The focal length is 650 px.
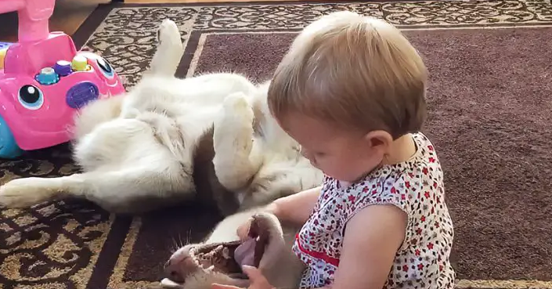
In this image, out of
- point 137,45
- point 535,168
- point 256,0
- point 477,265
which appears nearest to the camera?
point 477,265

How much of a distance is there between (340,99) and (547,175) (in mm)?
948

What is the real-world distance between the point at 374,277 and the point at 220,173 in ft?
1.80

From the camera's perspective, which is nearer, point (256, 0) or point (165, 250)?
point (165, 250)

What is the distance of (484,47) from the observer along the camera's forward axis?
7.67ft

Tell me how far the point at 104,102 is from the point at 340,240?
0.93m

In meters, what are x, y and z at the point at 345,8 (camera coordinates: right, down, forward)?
(0.32, -0.62, 2.97)

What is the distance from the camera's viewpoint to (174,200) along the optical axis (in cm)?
139

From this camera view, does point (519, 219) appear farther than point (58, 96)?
No

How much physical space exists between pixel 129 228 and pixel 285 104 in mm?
694

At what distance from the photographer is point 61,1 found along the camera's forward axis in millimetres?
3161

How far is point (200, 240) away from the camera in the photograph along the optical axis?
1.34m

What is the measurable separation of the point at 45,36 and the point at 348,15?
1.13 m

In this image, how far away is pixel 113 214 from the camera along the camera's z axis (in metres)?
1.43

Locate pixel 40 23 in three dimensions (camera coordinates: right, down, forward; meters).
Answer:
(-0.61, -0.32, 1.68)

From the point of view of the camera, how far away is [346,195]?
34.7 inches

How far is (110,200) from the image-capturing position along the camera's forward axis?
139cm

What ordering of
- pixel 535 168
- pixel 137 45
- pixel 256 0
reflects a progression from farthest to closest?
1. pixel 256 0
2. pixel 137 45
3. pixel 535 168

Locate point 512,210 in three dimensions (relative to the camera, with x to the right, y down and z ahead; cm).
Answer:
(51, 14, 141)

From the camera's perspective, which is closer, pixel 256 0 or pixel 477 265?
pixel 477 265

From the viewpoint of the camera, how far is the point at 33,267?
1267 millimetres

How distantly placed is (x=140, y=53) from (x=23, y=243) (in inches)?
46.0

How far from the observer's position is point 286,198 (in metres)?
1.13
